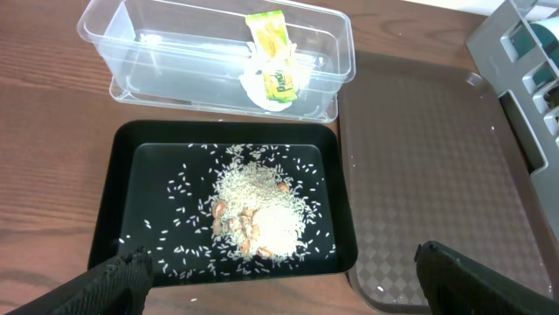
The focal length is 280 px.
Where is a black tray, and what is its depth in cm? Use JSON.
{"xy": [155, 145], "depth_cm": 36.8}
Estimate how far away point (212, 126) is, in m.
0.36
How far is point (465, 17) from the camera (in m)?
0.62
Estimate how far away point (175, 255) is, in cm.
31.4
